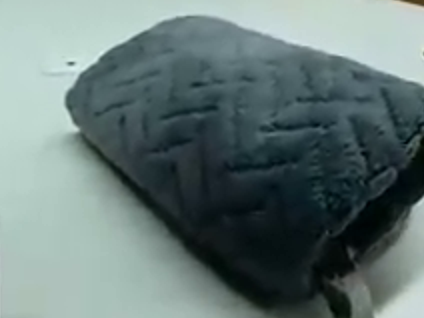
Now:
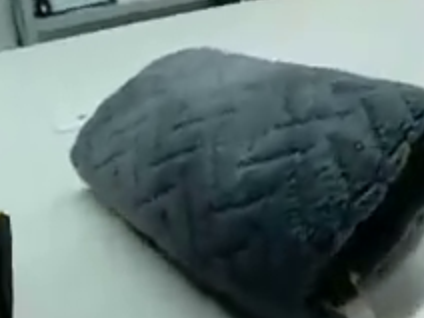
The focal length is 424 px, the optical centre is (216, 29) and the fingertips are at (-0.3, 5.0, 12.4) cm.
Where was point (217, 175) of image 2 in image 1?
[238, 135]
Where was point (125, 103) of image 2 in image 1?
[132, 55]
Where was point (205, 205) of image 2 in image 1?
[220, 163]
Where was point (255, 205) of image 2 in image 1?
[276, 169]
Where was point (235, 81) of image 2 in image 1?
[252, 53]
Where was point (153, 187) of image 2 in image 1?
[163, 139]
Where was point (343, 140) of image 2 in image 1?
[364, 123]
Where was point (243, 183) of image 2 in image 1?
[264, 147]
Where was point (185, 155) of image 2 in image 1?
[203, 112]
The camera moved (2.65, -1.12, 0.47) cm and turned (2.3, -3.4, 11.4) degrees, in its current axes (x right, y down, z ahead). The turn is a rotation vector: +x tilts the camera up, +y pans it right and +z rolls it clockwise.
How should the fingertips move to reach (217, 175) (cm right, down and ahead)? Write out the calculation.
Match in image 1: (238, 135)
Lens distortion: small
Without the rotation = (238, 135) rotated by (-2.3, 3.4, -11.4) degrees = (286, 145)
Shift in x = 286 - 217 = 69 px
Pixels from centre = 286 - 216 = 70 px
Depth = (focal length * move right - pixels from centre * move ahead) / shift = (424 * 2.65 - 70 * 0.47) / 69 = (1123.6 - 32.9) / 69 = 1090.7 / 69 = 15.8 cm
Right of the camera ~ 0.0 cm
Down from the camera ~ 5.6 cm
From the fingertips = (right, down, depth) - fingertips = (0.0, 5.6, 15.8) - (-0.3, 5.0, 12.4) = (0.3, 0.6, 3.4) cm
Between the fingers? no
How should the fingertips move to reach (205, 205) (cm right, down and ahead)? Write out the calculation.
Match in image 1: (220, 163)
Lens distortion: large, but it mostly cancels out here
Without the rotation = (220, 163) rotated by (-2.3, 3.4, -11.4) degrees = (274, 176)
Shift in x = 274 - 205 = 69 px
Pixels from centre = 274 - 216 = 58 px
Depth = (focal length * move right - pixels from centre * move ahead) / shift = (424 * 2.65 - 58 * 0.47) / 69 = (1123.6 - 27.26) / 69 = 1096.34 / 69 = 15.9 cm
Right of the camera ~ -0.4 cm
Down from the camera ~ 7.0 cm
From the fingertips = (right, down, depth) - fingertips = (-0.4, 7.0, 15.9) - (-0.3, 5.0, 12.4) = (-0.1, 2.0, 3.5) cm
Between the fingers? no
